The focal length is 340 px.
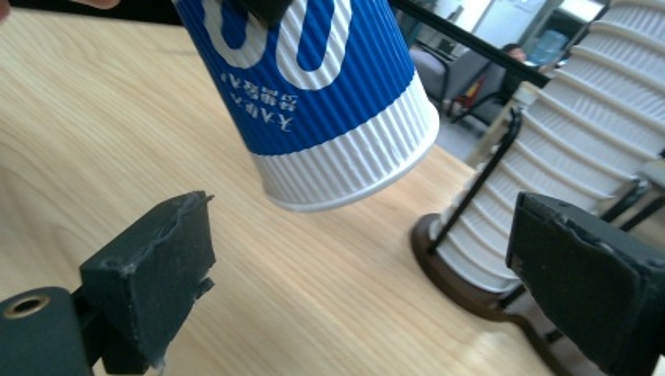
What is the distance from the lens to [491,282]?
0.252 meters

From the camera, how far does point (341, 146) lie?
10.5 centimetres

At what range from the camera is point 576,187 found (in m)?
0.204

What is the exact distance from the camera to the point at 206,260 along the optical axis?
0.087 meters

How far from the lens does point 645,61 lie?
0.575 feet

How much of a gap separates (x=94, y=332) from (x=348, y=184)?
7.5 centimetres

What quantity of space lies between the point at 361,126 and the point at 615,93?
0.170m

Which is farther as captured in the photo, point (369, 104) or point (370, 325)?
point (370, 325)

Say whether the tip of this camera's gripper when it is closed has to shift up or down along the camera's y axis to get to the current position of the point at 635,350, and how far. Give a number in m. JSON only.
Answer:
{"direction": "down", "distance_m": 0.021}

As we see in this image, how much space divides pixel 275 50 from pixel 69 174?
171mm

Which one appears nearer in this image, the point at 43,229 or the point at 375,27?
the point at 375,27

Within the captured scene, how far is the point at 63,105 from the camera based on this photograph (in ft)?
0.775

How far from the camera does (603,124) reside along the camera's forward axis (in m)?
0.189

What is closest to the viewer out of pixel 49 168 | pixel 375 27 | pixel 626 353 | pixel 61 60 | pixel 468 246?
pixel 626 353

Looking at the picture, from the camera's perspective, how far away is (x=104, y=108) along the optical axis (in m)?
0.254

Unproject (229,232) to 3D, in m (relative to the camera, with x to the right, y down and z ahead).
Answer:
(-0.063, 0.027, 0.211)

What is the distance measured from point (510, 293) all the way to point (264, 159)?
0.725 feet

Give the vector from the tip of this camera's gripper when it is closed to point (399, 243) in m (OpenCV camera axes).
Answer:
(0.047, 0.037, 0.166)

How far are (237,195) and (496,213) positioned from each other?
0.180 metres

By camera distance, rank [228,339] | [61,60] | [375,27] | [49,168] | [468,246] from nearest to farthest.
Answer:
[375,27] < [228,339] < [49,168] < [468,246] < [61,60]

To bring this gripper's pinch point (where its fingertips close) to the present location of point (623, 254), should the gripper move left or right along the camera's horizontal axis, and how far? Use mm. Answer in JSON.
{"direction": "right", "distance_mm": 45}

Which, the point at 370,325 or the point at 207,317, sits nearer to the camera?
the point at 207,317

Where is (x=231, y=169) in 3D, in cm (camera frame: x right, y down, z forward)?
(-7.6, -1.4, 26.0)

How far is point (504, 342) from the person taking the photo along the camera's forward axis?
23.7 centimetres

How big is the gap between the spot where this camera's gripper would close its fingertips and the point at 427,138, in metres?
0.035

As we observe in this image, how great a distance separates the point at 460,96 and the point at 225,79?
11.881 feet

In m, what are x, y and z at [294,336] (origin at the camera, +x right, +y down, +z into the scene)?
(-0.019, 0.076, 0.175)
